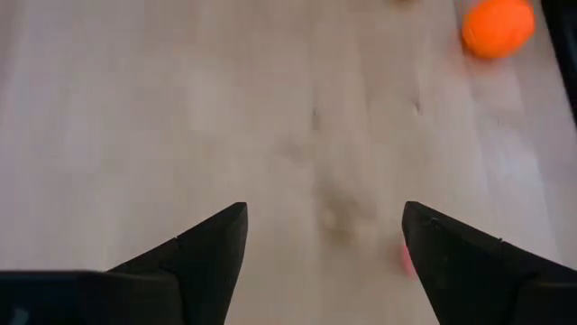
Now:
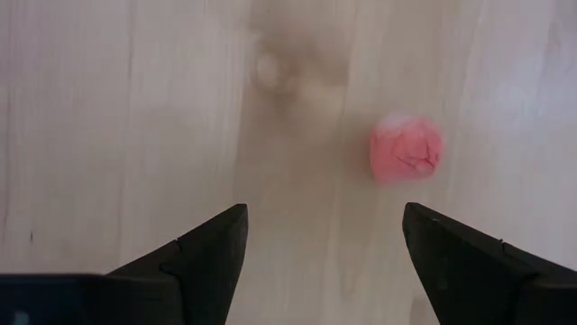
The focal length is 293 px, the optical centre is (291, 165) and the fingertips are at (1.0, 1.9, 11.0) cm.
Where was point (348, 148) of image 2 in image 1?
[385, 259]
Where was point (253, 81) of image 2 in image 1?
[323, 225]
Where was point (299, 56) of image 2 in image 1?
[346, 208]
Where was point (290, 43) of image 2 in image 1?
[338, 200]
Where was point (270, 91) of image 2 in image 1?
[333, 229]
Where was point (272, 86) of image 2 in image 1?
[333, 226]
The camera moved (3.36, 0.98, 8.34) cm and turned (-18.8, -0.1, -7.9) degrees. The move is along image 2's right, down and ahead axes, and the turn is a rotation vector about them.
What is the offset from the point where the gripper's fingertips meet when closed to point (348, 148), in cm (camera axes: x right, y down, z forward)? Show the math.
Match in image 1: (385, 259)
Lens distortion: small
Corrected for the turn = (385, 259) rotated by (18.8, 0.1, 7.9) degrees = (374, 171)
Shift in x = 374 − 348 = 26 px
Pixels from centre = 374 − 291 = 83 px
Depth = (focal length × move right − pixels from centre × move ahead) ÷ shift = (293 × 3.36 − 83 × 8.34) ÷ 26 = (984.48 − 692.22) ÷ 26 = 292.26 ÷ 26 = 11.2 cm
Right of the camera = (x − centre x) × depth ÷ focal length = (348 − 291) × 11.2 ÷ 293 = 2.2 cm
Down from the camera = (y − centre y) × depth ÷ focal length = (148 − 165) × 11.2 ÷ 293 = -0.6 cm
Offset = (right, down, depth) − fingertips = (2.2, -0.6, 11.2) − (1.0, 1.9, 11.0) = (1.2, -2.5, 0.2) cm
Between the fingers? no
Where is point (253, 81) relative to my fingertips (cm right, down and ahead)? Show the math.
Match in image 1: (323, 225)
Lens distortion: small
Corrected for the turn = (323, 225) rotated by (18.8, 0.1, 7.9) degrees = (321, 132)
Shift in x = 321 − 253 = 68 px
Pixels from centre = 321 − 291 = 30 px
Depth = (focal length × move right − pixels from centre × move ahead) ÷ shift = (293 × 3.36 − 30 × 8.34) ÷ 68 = (984.48 − 250.2) ÷ 68 = 734.28 ÷ 68 = 10.8 cm
Right of the camera = (x − centre x) × depth ÷ focal length = (253 − 291) × 10.8 ÷ 293 = -1.4 cm
Down from the camera = (y − centre y) × depth ÷ focal length = (81 − 165) × 10.8 ÷ 293 = -3.1 cm
Offset = (right, down, depth) − fingertips = (-1.4, -3.1, 10.8) − (1.0, 1.9, 11.0) = (-2.4, -5.0, -0.2) cm
Between the fingers? no
